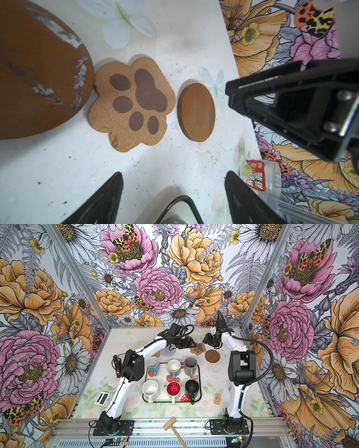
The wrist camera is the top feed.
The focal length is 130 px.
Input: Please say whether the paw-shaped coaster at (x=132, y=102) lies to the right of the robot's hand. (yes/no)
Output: no
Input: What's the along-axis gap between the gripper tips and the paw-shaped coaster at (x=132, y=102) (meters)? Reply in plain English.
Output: Counting only the direction the gripper points, the paw-shaped coaster at (x=132, y=102) is ahead of the jaw tips by 0.091 meters.
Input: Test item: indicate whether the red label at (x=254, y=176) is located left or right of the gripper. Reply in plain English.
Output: To grasp the red label at (x=254, y=176), the jaws have to slide right.
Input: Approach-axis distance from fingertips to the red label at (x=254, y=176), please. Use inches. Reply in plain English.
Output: Looking down the gripper's axis, the fingertips are behind the red label at (x=254, y=176) by 6.2 inches.
